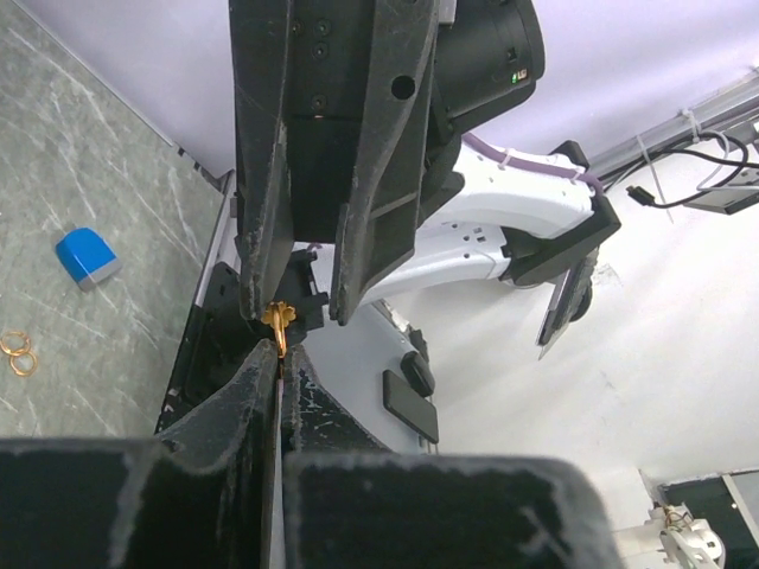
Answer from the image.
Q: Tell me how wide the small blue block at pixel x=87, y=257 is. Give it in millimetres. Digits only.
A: 44
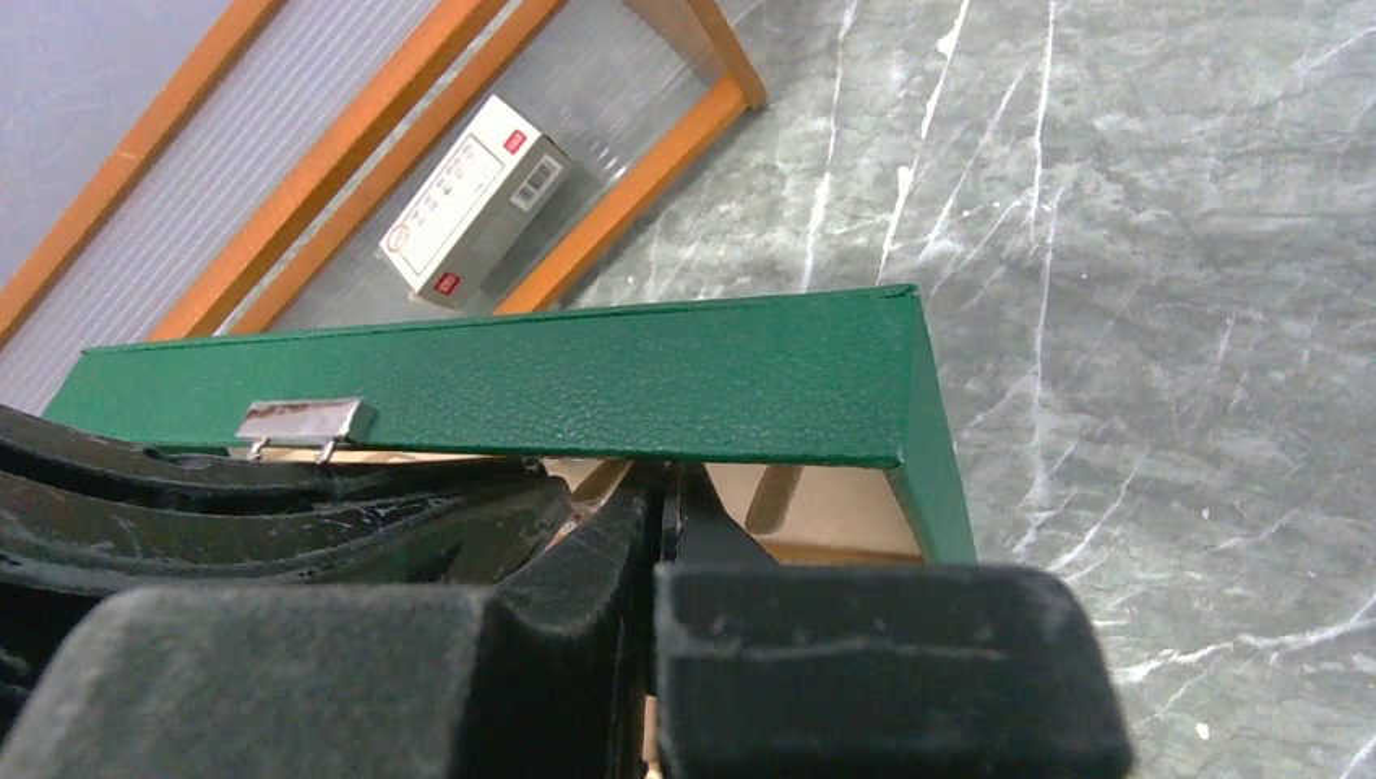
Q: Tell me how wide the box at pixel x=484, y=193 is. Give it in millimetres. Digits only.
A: 62
